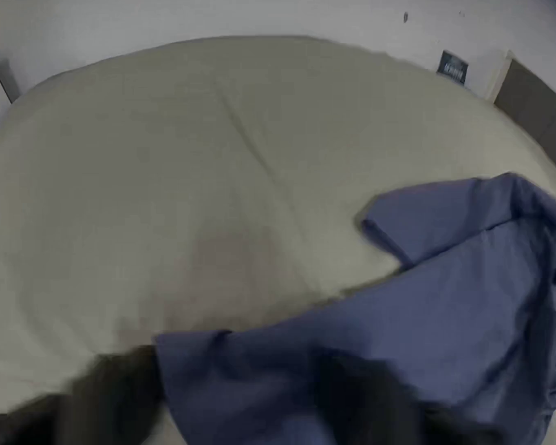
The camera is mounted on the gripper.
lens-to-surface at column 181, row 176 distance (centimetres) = 15.5
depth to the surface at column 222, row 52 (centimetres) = 40.1
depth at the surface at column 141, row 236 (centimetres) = 12.3
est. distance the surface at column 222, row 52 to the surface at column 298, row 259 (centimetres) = 48.5
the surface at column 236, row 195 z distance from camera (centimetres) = 14.8
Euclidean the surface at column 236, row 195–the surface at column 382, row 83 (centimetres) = 39.2
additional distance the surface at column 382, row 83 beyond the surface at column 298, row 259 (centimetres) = 23.3
